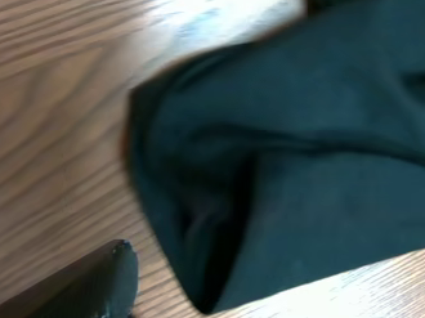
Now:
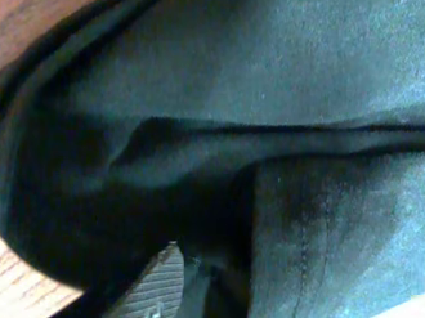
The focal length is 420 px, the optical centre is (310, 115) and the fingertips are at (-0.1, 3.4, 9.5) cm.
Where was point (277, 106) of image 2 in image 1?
[266, 120]
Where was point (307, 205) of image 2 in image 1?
[279, 177]
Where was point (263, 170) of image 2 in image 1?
[259, 155]
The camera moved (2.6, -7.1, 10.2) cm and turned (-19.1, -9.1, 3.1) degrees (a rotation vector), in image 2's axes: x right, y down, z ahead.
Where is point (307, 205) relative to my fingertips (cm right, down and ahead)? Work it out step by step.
In image 1: (279, 177)
Lens distortion: small
Corrected for the turn = (279, 177) rotated by (19.1, 9.1, -3.1) degrees = (346, 35)
Disparity in y = 35 - 205 = -170 px
Pixels from centre = 35 - 115 = -80 px
Depth = (focal length * move down - pixels from centre * move ahead) / disparity = (420 * (-7.1) - (-80) * 10.2) / (-170) = (-2982 - (-816)) / (-170) = -2166 / (-170) = 12.7 cm
Right of the camera = (x - centre x) * depth / focal length = (307 - 310) * 12.7 / 420 = -0.1 cm
Down from the camera = (y - centre y) * depth / focal length = (205 - 115) * 12.7 / 420 = 2.7 cm
Offset = (right, down, depth) - fingertips = (-0.1, 2.7, 12.7) - (-0.1, 3.4, 9.5) = (0.0, -0.7, 3.2) cm
Between the fingers? no
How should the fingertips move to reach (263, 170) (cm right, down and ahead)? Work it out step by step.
In image 1: (259, 155)
Lens distortion: small
Corrected for the turn = (259, 155) rotated by (19.1, 9.1, -3.1) degrees = (325, 14)
Disparity in y = 14 - 170 = -156 px
Pixels from centre = 14 - 115 = -101 px
Depth = (focal length * move down - pixels from centre * move ahead) / disparity = (420 * (-7.1) - (-101) * 10.2) / (-156) = (-2982 - (-1030.2)) / (-156) = -1951.8 / (-156) = 12.5 cm
Right of the camera = (x - centre x) * depth / focal length = (263 - 310) * 12.5 / 420 = -1.4 cm
Down from the camera = (y - centre y) * depth / focal length = (170 - 115) * 12.5 / 420 = 1.6 cm
Offset = (right, down, depth) - fingertips = (-1.4, 1.6, 12.5) - (-0.1, 3.4, 9.5) = (-1.3, -1.8, 3.0) cm
Between the fingers? no
